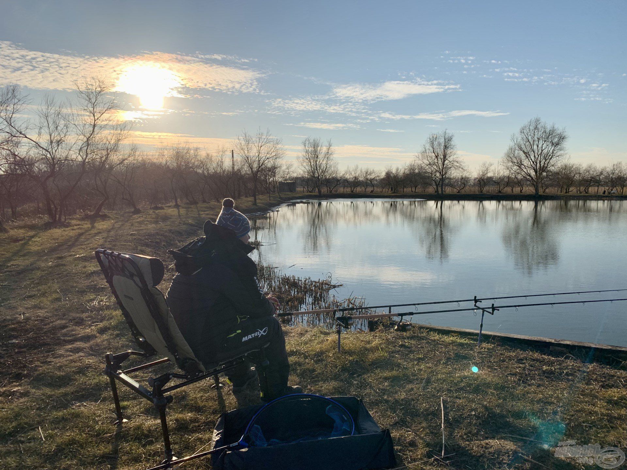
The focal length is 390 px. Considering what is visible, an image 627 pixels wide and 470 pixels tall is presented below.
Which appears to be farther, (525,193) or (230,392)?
(525,193)

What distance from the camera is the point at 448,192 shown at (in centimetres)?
6131

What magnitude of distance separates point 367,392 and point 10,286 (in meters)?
6.30

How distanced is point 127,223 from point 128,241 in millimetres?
5890

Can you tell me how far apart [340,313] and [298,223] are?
18.0 metres

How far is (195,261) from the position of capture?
230 centimetres

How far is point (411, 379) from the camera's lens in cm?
323

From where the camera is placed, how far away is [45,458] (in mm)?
2256

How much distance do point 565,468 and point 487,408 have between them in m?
0.62

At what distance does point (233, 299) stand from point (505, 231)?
772 inches

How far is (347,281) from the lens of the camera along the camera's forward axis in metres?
9.77

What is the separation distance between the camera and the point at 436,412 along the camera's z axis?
9.05ft

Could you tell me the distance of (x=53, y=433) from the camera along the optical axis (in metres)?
2.47

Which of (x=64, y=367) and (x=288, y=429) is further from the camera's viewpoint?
(x=64, y=367)

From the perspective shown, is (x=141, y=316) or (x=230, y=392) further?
(x=230, y=392)

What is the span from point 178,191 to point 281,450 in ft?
126

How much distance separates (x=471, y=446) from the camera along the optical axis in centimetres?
238

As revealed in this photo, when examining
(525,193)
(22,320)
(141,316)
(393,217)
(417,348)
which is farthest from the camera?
(525,193)

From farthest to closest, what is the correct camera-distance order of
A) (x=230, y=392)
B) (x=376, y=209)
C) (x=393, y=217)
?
1. (x=376, y=209)
2. (x=393, y=217)
3. (x=230, y=392)

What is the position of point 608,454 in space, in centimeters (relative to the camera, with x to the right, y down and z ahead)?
(171, 127, 225)

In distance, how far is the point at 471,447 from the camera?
93.1 inches

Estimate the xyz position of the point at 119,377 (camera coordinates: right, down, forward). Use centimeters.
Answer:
(-128, 94, 256)

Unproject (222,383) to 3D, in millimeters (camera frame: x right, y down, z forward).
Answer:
(-756, 1232, 3217)
